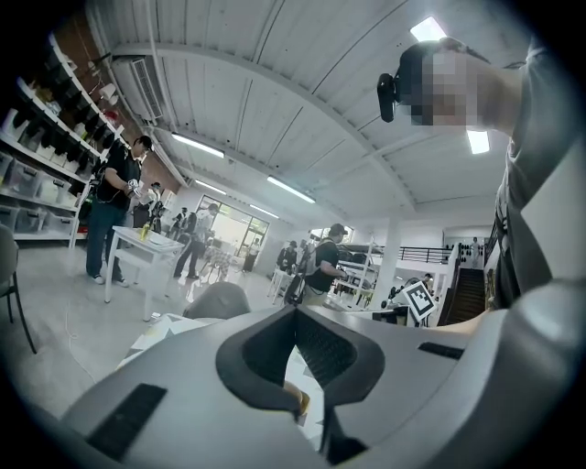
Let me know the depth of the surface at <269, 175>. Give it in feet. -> Its depth is about 8.9 ft.
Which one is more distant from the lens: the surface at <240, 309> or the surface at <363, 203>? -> The more distant is the surface at <363, 203>.
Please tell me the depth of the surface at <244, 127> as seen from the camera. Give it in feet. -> 6.5 ft, roughly.
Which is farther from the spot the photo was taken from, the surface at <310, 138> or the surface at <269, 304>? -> Probably the surface at <269, 304>.
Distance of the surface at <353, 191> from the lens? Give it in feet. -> It's about 9.3 ft away.
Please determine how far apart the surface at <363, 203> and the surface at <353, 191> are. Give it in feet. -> About 1.7 ft apart.
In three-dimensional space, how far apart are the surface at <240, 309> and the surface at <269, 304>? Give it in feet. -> 8.3 ft or so.
